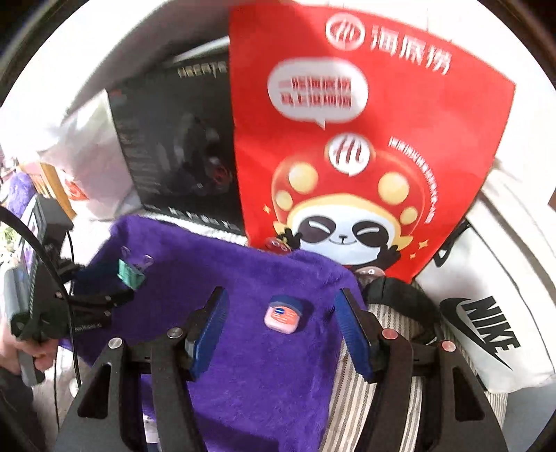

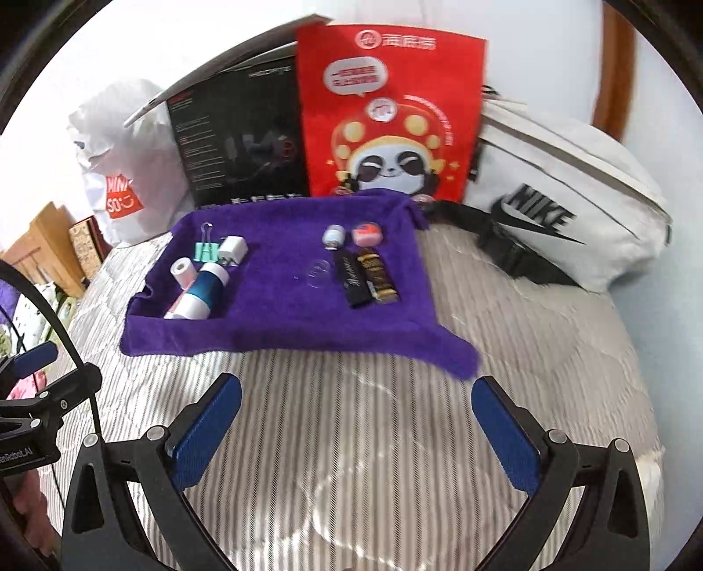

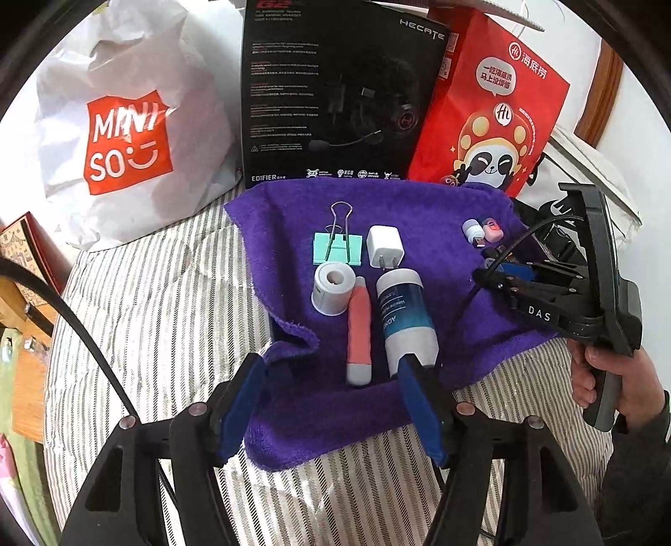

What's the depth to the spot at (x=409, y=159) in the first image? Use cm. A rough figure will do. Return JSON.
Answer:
{"estimate_cm": 14}
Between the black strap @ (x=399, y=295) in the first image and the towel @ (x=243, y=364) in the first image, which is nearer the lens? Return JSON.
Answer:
{"estimate": "towel"}
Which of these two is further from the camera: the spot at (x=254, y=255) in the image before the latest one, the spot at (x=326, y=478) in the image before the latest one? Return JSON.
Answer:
{"estimate": "spot at (x=254, y=255) in the image before the latest one"}
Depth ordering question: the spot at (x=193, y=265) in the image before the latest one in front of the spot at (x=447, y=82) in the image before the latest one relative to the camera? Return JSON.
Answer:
{"estimate": false}
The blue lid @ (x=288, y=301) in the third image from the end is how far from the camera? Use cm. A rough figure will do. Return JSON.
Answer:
{"estimate_cm": 21}
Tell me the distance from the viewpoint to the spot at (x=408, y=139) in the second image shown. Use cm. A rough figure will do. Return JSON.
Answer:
{"estimate_cm": 30}
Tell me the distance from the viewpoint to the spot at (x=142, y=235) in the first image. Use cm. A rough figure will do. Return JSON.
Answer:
{"estimate_cm": 26}
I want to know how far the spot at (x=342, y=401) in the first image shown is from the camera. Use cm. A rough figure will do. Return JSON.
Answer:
{"estimate_cm": 16}
